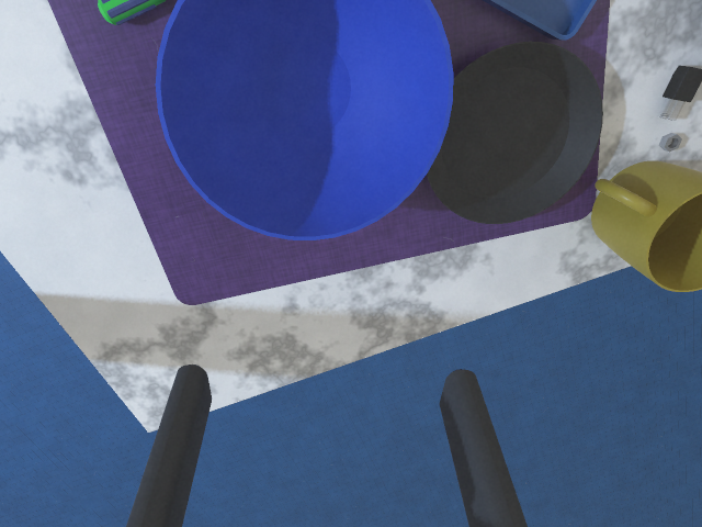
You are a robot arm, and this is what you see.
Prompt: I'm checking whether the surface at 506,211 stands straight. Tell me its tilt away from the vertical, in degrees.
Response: 51

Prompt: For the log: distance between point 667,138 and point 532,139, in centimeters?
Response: 11

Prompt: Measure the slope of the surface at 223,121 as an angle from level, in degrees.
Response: 47

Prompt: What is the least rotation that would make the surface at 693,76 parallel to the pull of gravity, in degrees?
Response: 87

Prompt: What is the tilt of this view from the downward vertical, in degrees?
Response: 29

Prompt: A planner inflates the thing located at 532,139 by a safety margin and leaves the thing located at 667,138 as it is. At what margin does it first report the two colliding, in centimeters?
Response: 7

